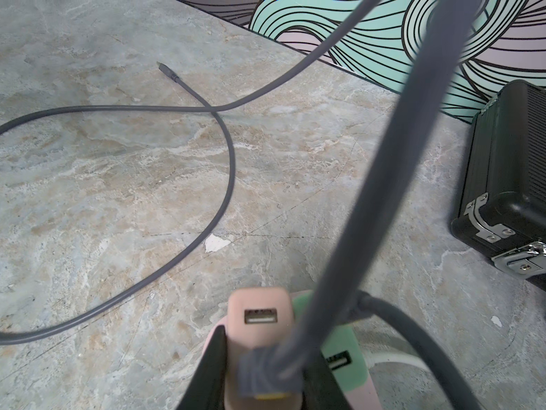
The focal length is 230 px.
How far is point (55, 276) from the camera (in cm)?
17.7
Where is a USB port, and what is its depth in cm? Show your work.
Position in the image: (254, 315)
Endpoints: (244, 317), (277, 315)
Span in pixels = sqrt((277 - 244)**2 + (317 - 315)**2) = 33 px
Actual span ~ 1.2 cm
Depth = focal length * actual span / span in pixels = 230 * 1.2 / 33 = 8.4 cm
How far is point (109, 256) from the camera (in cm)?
19.0
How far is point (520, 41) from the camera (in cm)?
28.6
